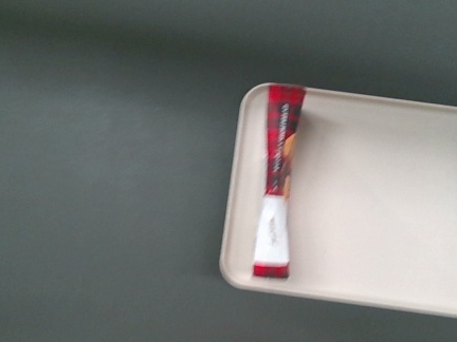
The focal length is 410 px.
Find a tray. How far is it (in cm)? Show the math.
Pixel: (407, 206)
Edges: (364, 304), (392, 99)
Span in pixels = √((392 − 364)² + (304 − 99)²) = 207 px
True span ≈ 26.8 cm
Distance from the camera = focal length × true span ÷ span in pixels = 410 × 26.8 ÷ 207 = 53.1 cm
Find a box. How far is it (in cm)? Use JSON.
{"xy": [276, 181], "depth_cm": 43.6}
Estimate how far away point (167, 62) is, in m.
0.54
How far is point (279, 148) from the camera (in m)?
0.43
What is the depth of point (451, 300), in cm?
53.1
